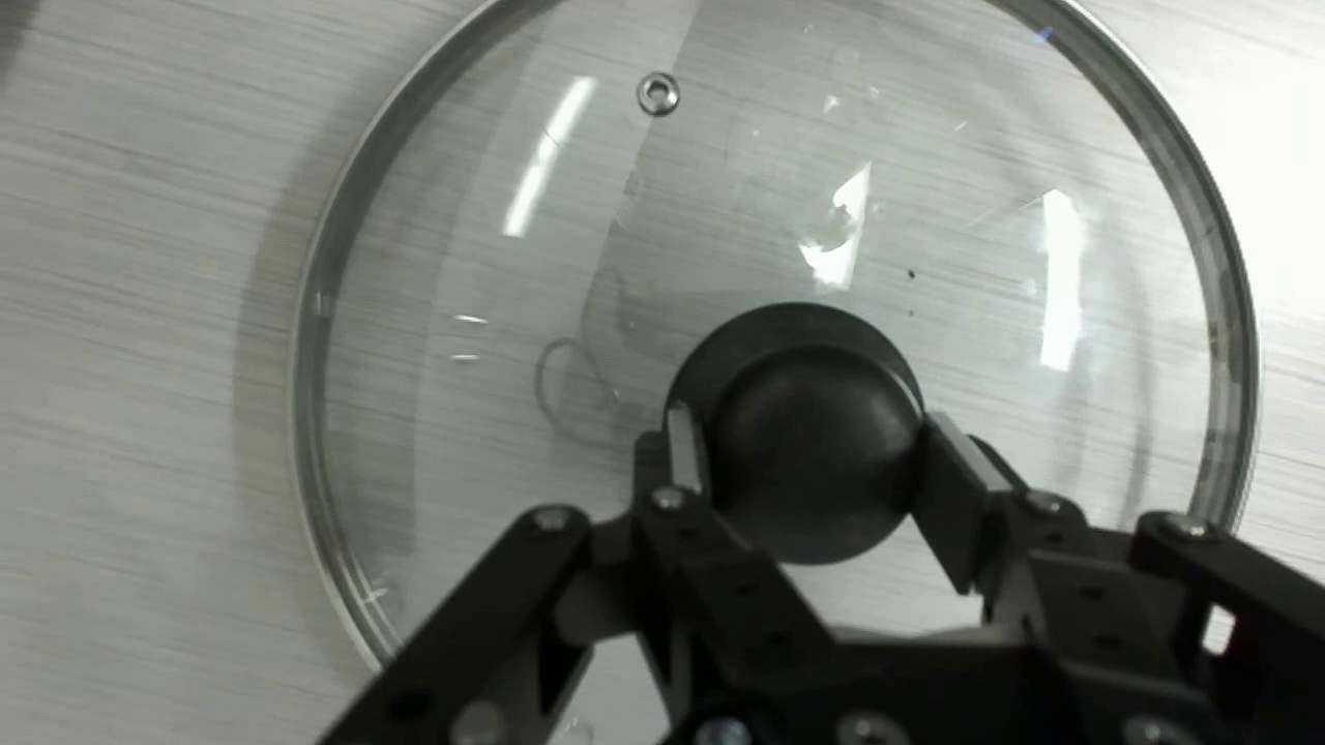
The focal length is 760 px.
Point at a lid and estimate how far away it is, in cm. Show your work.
Location: (642, 167)
Endpoints: (292, 353), (1221, 205)
Size in pixels = sqrt((1221 - 292)^2 + (353 - 205)^2) = 941 px
Actual size: about 26.5 cm
Distance from the camera = focal length * actual size / size in pixels = 760 * 26.5 / 941 = 21.4 cm
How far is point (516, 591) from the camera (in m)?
0.102
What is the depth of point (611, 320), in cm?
22.2
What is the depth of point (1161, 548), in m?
0.115
